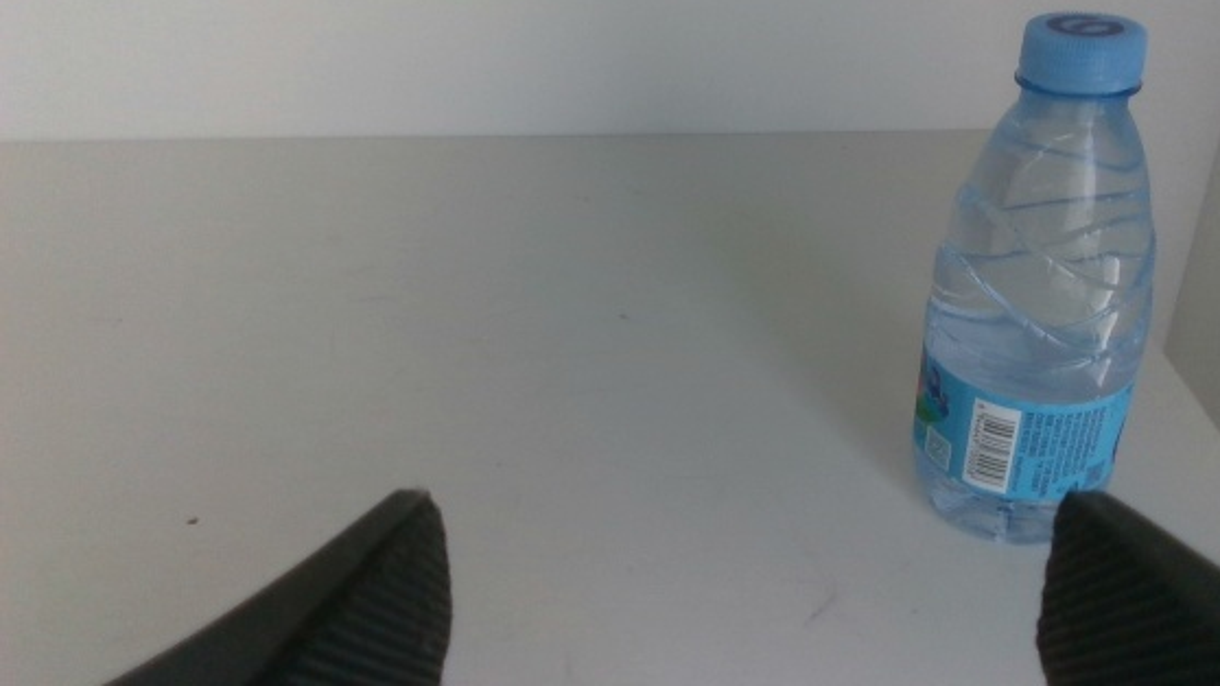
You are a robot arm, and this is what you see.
<question>Roughly how long would you say the bottle is (cm)? Roughly is fine.</question>
<answer>about 16 centimeters</answer>
<question>Depth estimate for the bottle, please. Use cm. Roughly is fine.</question>
<answer>about 27 centimeters</answer>
<question>How far does the camera sit from the blue cap (cm)? Roughly is fine.</question>
<answer>about 25 centimeters</answer>
